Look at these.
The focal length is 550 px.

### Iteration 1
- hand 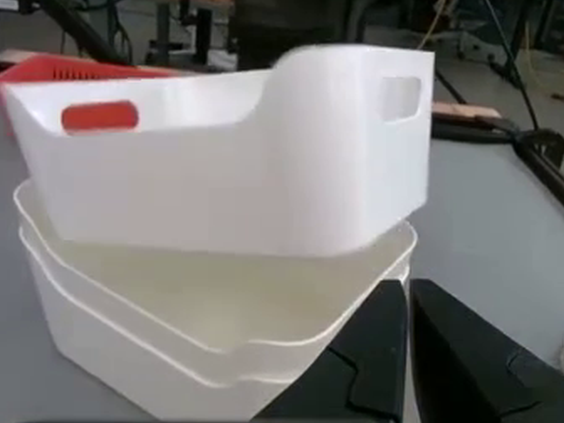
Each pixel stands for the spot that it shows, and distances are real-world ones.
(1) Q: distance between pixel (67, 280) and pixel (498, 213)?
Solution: Just about 421 mm.
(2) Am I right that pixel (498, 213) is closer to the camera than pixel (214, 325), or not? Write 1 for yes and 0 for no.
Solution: 0
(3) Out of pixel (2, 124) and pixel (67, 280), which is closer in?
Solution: The closer one is pixel (67, 280).
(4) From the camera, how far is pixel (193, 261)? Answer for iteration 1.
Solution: Maybe 382 mm.
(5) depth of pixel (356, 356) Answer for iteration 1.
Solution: Roughly 73 mm from the viewpoint.

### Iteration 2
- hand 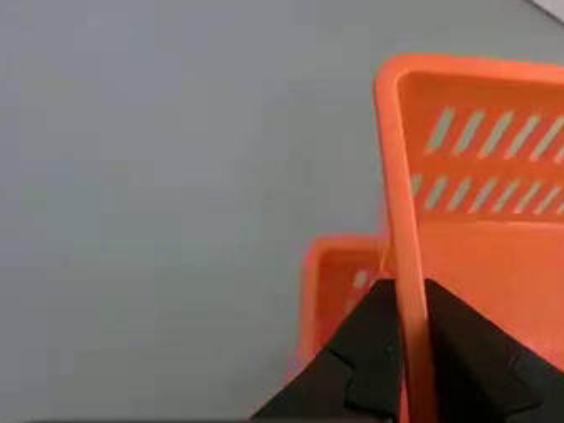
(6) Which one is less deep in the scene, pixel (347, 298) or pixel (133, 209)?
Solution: Pixel (347, 298) is closer.
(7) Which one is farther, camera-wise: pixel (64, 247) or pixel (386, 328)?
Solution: Pixel (64, 247) is further away.
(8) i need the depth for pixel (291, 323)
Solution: Around 219 mm.
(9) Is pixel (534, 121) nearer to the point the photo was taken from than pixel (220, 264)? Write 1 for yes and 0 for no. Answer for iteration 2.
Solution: 1
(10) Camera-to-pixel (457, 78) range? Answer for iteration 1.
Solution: 3758 mm from the camera.
